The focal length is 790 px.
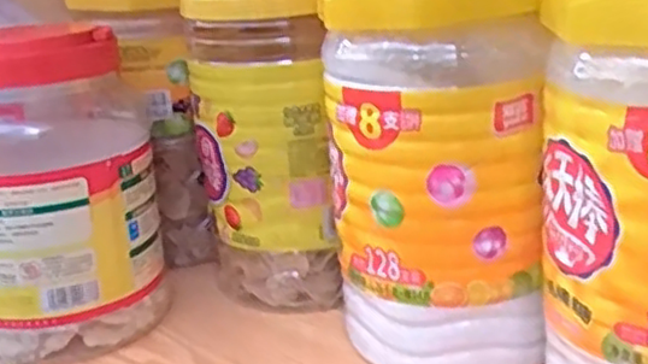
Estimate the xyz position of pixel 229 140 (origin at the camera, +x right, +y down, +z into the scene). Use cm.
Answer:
(-6.5, -2.9, 54.6)

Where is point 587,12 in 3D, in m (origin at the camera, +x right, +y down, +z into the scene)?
(0.116, -0.075, 0.355)

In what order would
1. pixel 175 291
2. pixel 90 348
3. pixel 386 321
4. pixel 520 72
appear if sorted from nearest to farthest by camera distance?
1. pixel 520 72
2. pixel 386 321
3. pixel 90 348
4. pixel 175 291

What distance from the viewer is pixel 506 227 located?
0.447m

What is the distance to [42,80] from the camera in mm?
515

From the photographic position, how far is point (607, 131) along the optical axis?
0.355m

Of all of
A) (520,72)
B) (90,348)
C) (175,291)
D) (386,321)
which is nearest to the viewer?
(520,72)

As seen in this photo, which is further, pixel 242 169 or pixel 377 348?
pixel 242 169

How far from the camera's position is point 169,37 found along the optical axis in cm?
62.2

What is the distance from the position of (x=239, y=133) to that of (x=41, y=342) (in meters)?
0.192

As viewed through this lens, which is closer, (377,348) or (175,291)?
(377,348)

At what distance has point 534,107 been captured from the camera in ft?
1.409

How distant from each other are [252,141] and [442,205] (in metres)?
0.154

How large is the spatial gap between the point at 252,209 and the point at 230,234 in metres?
0.036

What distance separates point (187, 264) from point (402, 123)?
313 millimetres

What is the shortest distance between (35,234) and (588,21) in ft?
1.145

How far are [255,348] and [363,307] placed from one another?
91mm

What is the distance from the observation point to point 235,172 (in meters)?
0.556

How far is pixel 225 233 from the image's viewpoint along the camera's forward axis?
58.8cm

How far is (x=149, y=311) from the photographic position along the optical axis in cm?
56.6

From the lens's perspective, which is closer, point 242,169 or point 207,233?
point 242,169

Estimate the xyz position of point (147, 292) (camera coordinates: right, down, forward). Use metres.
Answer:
(-0.125, 0.078, 0.560)

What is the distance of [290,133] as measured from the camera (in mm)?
531
